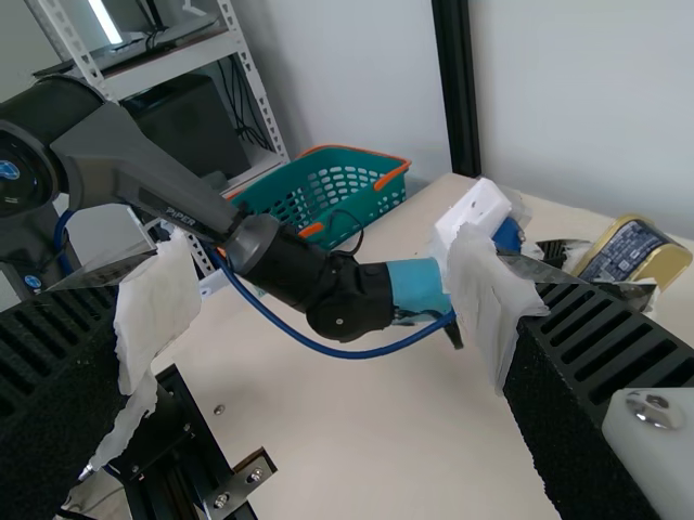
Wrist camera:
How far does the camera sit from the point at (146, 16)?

About 133.5 cm.

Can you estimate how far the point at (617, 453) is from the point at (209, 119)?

About 130.3 cm.

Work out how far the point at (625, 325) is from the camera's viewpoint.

About 7.4 cm.

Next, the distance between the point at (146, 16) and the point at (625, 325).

About 163.3 cm.

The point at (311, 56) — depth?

About 108.6 cm.

